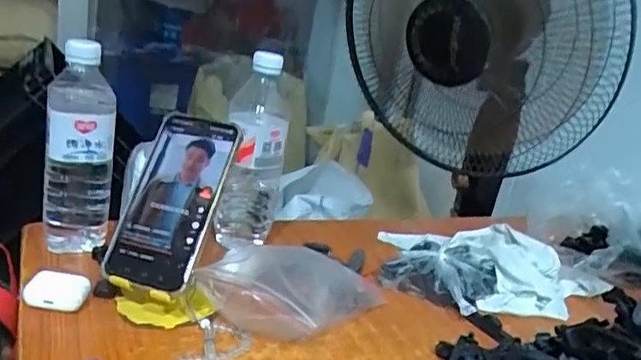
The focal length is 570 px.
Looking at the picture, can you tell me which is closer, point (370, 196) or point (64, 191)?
point (64, 191)

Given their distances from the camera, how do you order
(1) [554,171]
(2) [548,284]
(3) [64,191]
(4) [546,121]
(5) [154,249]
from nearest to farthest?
(5) [154,249]
(3) [64,191]
(2) [548,284]
(4) [546,121]
(1) [554,171]

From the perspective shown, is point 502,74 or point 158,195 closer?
point 158,195

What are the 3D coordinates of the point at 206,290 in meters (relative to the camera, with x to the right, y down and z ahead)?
(-0.103, 0.100, 0.516)

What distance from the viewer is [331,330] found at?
542 millimetres

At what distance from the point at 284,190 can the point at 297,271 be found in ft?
2.909

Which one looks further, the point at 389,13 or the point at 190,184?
the point at 389,13

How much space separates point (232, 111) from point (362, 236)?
286mm

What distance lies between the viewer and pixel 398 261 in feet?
2.163

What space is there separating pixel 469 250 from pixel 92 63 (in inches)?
18.38

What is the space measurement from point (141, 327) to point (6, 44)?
125.0cm

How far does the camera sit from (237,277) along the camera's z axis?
0.514 m

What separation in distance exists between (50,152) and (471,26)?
56.4 cm

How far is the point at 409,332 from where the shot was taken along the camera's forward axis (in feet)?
1.854

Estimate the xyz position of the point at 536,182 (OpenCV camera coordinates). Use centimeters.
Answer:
(35.9, 0.4, 94.5)

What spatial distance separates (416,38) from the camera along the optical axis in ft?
2.940

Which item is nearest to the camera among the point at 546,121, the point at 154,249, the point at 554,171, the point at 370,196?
the point at 154,249

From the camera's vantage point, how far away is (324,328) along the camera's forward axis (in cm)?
53.7

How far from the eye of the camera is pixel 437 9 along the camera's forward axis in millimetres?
798

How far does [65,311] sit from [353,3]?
778mm

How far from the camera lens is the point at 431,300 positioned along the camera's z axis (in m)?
0.635

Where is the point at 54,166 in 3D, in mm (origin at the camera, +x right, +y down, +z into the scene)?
(-257, -13, 549)

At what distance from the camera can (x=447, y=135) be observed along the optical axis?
995 millimetres
